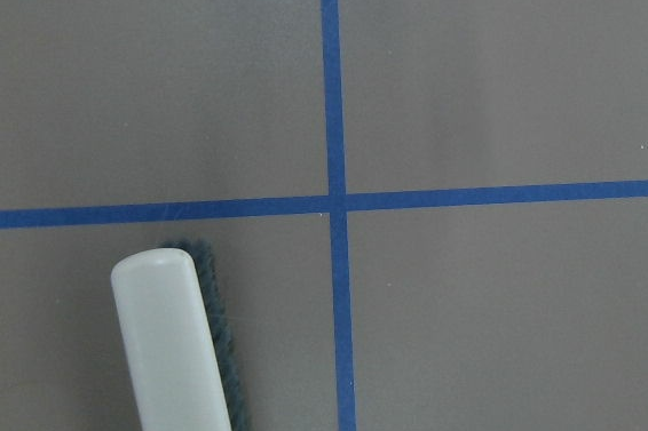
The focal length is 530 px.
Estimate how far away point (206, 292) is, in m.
0.293
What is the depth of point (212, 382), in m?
0.243
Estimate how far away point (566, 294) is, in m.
0.310
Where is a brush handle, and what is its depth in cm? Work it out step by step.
Location: (168, 346)
Opposite edges: (131, 373), (214, 355)
Apparent size = √((214 - 131)² + (373 - 355)²) = 85 px
Real size ≈ 3.7 cm
Distance = focal length × real size / apparent size = 530 × 3.7 / 85 = 23.1 cm
